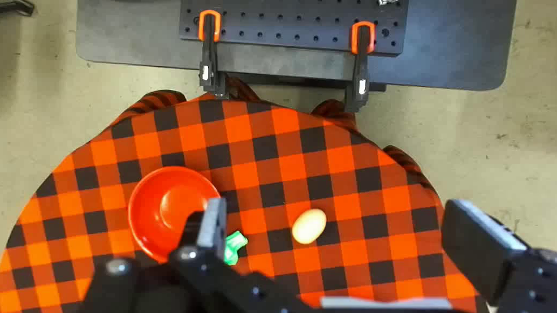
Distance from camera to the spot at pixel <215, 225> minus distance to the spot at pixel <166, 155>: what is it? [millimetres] Roughly -564 mm.
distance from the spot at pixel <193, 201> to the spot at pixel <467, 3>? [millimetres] Roughly 510 mm.
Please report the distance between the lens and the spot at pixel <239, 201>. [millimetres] Roughly 693 mm.
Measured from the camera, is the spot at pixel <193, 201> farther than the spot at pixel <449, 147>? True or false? False.
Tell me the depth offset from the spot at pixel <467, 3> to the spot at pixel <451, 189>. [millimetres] Roughly 833 mm.
